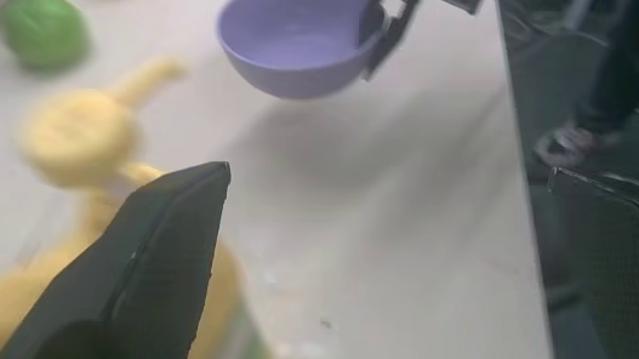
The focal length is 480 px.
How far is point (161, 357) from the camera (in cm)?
6.8
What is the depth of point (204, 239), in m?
0.08
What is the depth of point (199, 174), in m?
0.09
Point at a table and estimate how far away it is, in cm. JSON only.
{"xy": [409, 220], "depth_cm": 35.9}
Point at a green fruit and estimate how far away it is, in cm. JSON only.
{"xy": [44, 30], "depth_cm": 43.5}
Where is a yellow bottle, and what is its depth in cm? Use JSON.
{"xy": [79, 130], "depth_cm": 15.2}
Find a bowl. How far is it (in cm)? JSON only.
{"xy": [298, 35], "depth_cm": 40.8}
